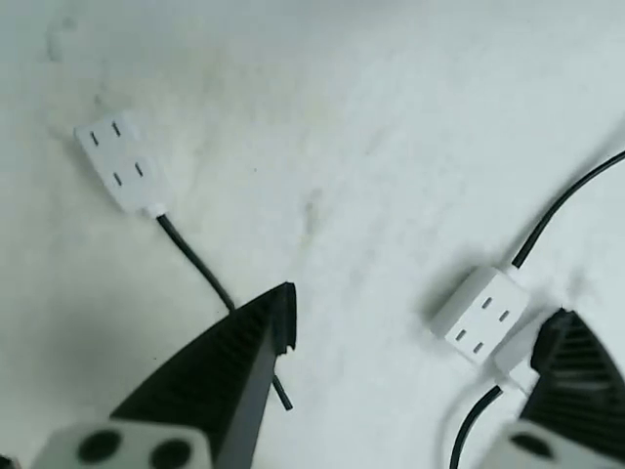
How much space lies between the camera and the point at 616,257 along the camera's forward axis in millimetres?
244

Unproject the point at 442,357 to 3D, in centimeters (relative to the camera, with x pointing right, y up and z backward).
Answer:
(8.0, -7.6, -26.2)

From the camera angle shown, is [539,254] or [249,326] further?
[539,254]

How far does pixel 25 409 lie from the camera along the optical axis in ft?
0.914

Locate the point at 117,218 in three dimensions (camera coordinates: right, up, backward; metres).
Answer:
(-0.109, 0.006, -0.255)

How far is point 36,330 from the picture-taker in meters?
0.270

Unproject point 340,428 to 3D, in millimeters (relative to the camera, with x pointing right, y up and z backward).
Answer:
(20, -123, -274)

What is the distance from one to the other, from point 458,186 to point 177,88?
161mm

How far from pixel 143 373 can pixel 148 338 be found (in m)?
0.024

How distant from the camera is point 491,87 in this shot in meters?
0.228

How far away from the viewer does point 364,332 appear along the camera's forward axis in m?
0.261

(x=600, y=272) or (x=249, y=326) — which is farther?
(x=600, y=272)

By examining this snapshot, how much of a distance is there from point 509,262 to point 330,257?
0.098 metres

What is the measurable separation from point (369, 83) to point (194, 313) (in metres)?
0.163

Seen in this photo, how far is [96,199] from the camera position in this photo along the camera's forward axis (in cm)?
25.5

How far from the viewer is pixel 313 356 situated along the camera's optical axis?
26.5cm

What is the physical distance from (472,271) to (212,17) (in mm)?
194

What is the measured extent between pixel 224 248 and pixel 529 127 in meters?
0.177

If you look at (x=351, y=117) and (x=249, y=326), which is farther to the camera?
(x=351, y=117)

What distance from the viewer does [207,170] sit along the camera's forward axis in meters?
0.247

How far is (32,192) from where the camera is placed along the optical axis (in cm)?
25.5
